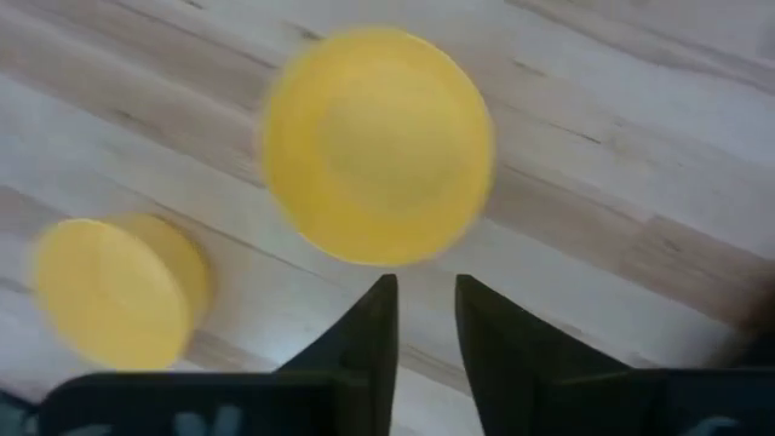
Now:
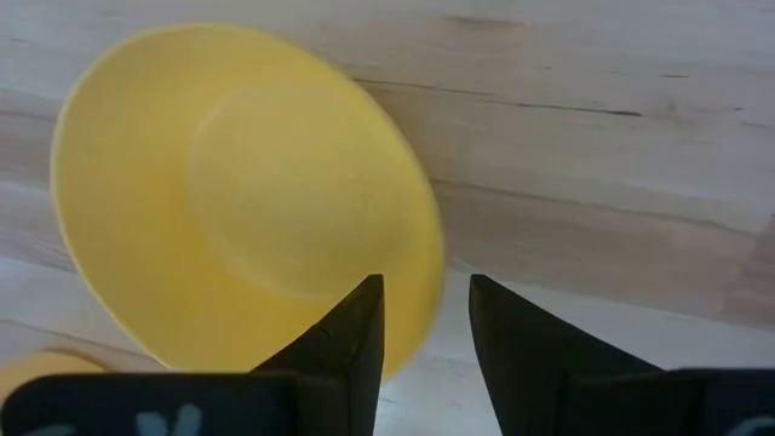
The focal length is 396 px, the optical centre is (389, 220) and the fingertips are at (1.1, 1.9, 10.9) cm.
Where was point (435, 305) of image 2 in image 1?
[467, 230]
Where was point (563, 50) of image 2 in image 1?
[569, 95]
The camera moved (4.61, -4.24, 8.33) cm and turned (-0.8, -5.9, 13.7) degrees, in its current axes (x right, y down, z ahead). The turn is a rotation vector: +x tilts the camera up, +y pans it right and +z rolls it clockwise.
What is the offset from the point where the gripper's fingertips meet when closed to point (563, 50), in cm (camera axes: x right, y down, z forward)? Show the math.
In image 1: (569, 95)
Lens distortion: small, but the parallax is too slight for a reliable depth
Depth by eye: about 11.8 cm
Right of the camera = (x - centre x) * depth / focal length = (563 - 389) * 11.8 / 396 = 5.2 cm
Down from the camera = (y - centre y) * depth / focal length = (50 - 220) * 11.8 / 396 = -5.1 cm
From the fingertips = (right, down, depth) - fingertips = (5.2, -5.1, 11.8) - (1.1, 1.9, 10.9) = (4.1, -7.0, 0.9) cm
Between the fingers? no
